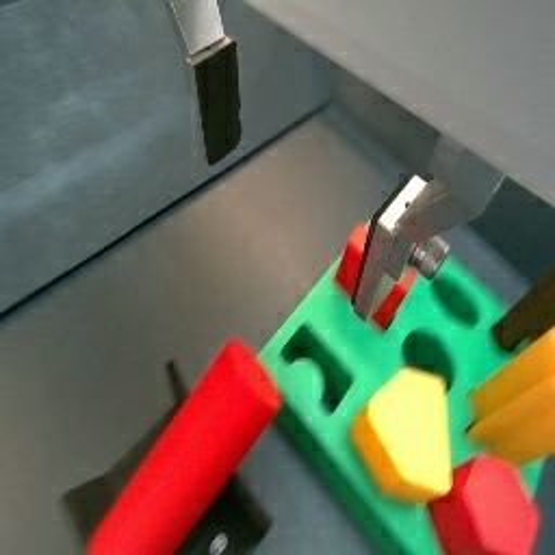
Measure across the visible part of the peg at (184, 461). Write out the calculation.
True span ≈ 5.0 cm
Endpoints: (157, 442), (222, 488)
Apparent span = sqrt((222 - 157)^2 + (488 - 442)^2) = 80 px
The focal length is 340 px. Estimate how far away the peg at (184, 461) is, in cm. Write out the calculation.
Distance from the camera = focal length * true span / apparent span = 340 * 5.0 / 80 = 21.2 cm
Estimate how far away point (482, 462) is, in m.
0.236
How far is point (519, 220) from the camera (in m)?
0.435
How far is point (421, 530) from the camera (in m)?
0.260
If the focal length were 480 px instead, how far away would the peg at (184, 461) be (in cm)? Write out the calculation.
Distance from the camera = focal length * true span / apparent span = 480 * 5.0 / 80 = 30.0 cm
